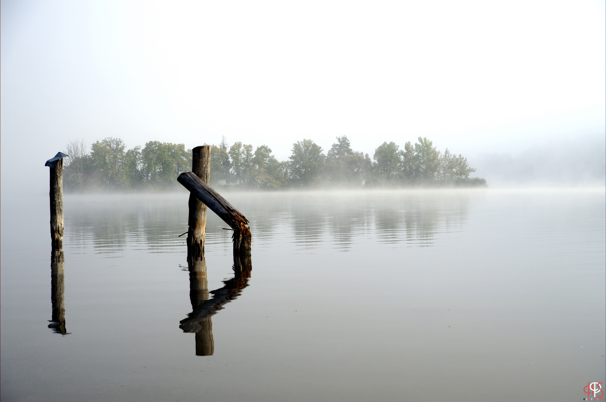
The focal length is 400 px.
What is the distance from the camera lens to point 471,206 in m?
33.7

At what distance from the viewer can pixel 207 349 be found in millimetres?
4469

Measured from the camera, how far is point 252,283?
764cm

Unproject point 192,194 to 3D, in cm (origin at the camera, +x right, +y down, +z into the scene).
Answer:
(-280, -17, 1016)

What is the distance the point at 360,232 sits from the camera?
1603 centimetres

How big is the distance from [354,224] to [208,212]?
50.5 ft

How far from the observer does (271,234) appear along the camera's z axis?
15977 mm

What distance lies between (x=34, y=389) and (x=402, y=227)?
1521 cm

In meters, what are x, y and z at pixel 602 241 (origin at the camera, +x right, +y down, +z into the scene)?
(9.32, 1.26, 12.52)

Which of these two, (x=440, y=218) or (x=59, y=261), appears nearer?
(x=59, y=261)

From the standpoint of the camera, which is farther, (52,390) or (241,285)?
(241,285)

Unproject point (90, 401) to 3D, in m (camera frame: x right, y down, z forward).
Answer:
(-1.83, 1.73, 3.46)

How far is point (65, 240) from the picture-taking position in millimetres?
15078

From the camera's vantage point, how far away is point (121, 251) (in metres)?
12.1

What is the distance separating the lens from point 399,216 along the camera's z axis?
23344 mm

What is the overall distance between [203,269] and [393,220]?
1374cm

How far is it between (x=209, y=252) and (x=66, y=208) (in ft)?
123

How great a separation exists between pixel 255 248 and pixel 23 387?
8.74 metres

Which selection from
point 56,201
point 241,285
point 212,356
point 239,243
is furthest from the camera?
point 56,201

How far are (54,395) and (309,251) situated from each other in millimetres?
8360

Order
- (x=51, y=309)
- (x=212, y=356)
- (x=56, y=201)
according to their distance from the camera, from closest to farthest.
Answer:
(x=212, y=356)
(x=51, y=309)
(x=56, y=201)

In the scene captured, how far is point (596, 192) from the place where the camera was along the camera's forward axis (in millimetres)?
77188

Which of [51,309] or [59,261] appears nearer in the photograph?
[51,309]
